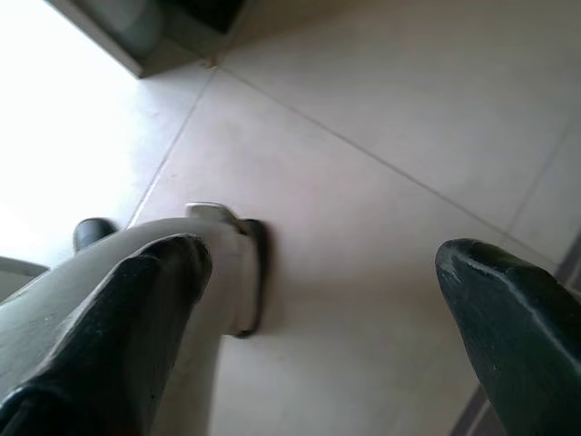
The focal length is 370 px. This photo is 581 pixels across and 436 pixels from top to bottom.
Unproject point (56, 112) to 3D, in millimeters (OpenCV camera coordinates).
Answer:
(-401, -177, 627)

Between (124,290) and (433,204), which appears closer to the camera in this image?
(124,290)

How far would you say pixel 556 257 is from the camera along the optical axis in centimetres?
69.9

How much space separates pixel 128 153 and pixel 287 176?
0.919 ft

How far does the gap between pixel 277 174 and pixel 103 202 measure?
309mm

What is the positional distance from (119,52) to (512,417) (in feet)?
2.059

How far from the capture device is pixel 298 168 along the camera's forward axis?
2.156 ft

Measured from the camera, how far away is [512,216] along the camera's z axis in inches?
27.42

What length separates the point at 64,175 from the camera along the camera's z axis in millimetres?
636

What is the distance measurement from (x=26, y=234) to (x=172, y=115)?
1.074 ft

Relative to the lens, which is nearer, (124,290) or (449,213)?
(124,290)

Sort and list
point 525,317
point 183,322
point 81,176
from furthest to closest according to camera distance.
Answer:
point 81,176 > point 183,322 > point 525,317

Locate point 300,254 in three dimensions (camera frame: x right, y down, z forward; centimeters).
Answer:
(1.7, 7.2, 66.5)

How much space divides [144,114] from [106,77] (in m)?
0.089

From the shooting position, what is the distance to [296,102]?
2.145ft

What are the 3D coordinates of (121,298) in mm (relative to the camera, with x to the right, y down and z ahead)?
(-30, 15, 66)

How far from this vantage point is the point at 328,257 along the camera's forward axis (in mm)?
669

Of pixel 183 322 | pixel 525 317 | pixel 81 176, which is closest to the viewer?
pixel 525 317

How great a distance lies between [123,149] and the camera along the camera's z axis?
63.9 centimetres

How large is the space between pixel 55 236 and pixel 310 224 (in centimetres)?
44.8

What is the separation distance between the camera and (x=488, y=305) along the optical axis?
76mm

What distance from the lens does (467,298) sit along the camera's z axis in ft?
0.275

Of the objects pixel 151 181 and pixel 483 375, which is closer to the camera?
pixel 483 375
